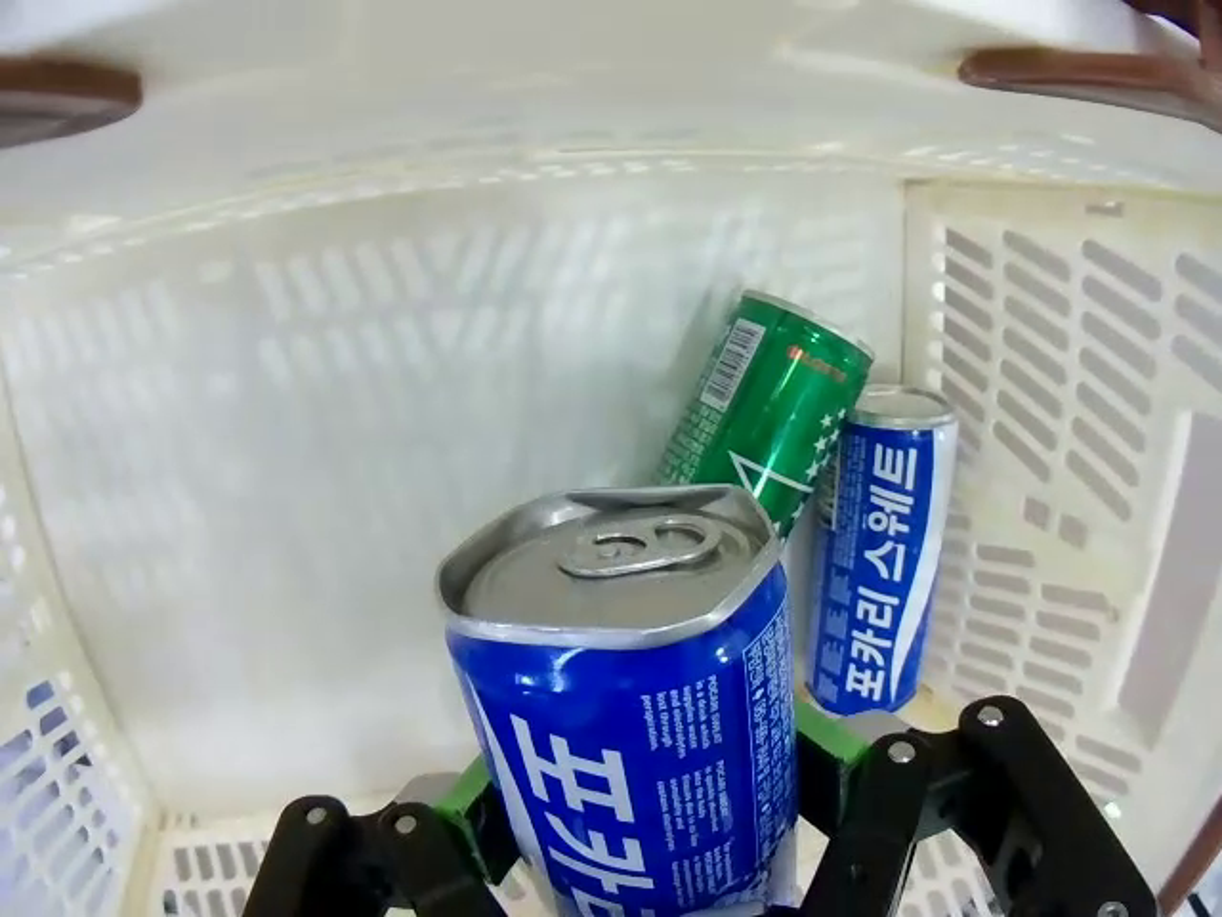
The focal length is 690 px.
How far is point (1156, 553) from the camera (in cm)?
16.4
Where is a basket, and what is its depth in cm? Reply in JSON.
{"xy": [396, 276], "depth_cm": 20.3}
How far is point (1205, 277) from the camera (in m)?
0.130
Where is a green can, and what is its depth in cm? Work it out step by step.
Pixel: (783, 377)
Opposite edges: (700, 381), (833, 443)
Size in pixels = sqrt((833 - 700)**2 + (443 - 381)**2) = 147 px
Real size ~ 4.8 cm
Distance from the camera = focal length * real size / size in pixels = 690 * 4.8 / 147 = 22.5 cm
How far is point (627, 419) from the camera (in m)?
0.244
